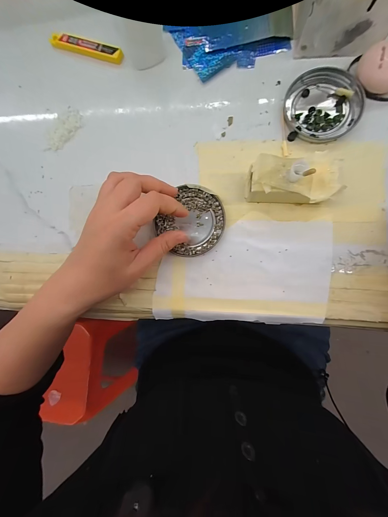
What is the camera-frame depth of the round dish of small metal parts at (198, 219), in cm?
24.1
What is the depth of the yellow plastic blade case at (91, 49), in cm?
27.3
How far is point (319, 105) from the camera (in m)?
0.229
